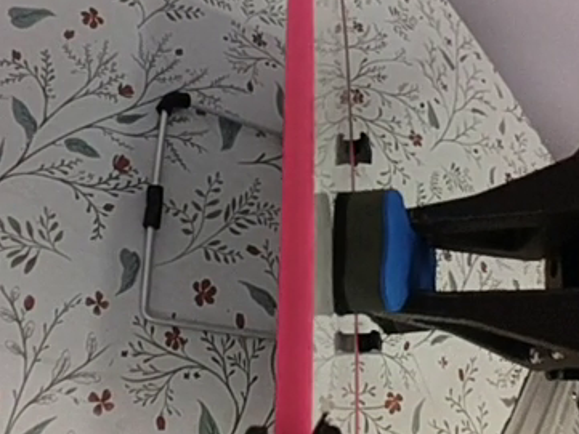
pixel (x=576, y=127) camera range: 69.7 cm
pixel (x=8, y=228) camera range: 26.9 cm
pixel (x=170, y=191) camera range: 33.7 cm
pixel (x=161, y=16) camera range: 37.7 cm
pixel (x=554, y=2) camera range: 62.8 cm
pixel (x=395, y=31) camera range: 55.6 cm
